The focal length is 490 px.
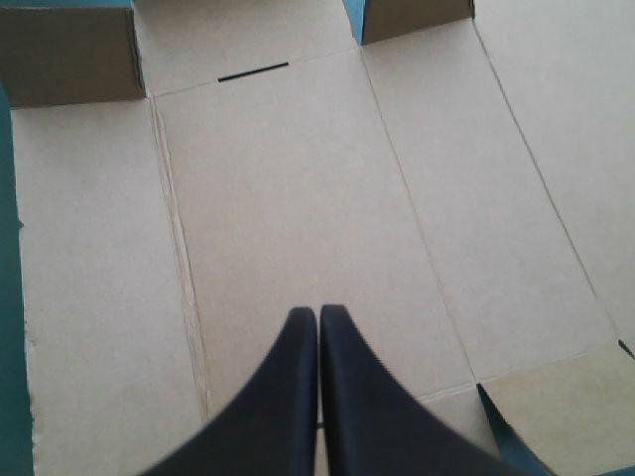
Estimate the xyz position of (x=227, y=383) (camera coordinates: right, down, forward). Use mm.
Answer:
(-58, 115, 334)

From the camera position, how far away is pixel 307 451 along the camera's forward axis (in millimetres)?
64

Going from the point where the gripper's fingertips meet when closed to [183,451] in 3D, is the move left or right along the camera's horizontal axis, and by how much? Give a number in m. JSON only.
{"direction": "left", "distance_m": 0.018}

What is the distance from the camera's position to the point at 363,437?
0.066 m

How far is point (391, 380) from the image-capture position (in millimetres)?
84

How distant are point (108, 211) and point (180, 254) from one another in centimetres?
6.7

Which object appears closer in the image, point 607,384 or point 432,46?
point 607,384

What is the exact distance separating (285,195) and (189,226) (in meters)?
0.076

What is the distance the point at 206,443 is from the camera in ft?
0.215

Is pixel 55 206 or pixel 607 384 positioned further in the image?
pixel 55 206

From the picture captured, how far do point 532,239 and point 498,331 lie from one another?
72 millimetres

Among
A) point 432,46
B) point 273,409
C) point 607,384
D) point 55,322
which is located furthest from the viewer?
point 432,46

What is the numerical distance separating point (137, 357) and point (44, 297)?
0.278 ft

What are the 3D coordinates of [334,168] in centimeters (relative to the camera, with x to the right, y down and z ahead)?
(1.6, -3.6, 38.1)

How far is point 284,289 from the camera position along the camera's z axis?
1.157ft

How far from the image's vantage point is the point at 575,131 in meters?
0.380

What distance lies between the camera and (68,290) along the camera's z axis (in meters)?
0.361

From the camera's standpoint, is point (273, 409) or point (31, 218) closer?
point (273, 409)

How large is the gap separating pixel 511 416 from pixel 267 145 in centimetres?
25.3

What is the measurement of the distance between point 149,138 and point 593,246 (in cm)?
34.4

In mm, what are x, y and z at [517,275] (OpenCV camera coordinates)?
(143, 43, 347)

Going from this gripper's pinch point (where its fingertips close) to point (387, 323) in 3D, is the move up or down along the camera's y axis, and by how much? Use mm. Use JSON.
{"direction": "down", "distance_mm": 45}

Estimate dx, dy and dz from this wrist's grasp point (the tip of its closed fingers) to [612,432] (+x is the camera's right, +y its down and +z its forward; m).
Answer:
(0.158, 0.086, 0.144)

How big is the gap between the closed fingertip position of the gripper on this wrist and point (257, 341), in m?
0.233

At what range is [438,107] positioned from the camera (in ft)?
1.290

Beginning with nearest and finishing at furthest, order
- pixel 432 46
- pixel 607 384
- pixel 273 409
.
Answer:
1. pixel 273 409
2. pixel 607 384
3. pixel 432 46

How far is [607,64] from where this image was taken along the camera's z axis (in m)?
0.397
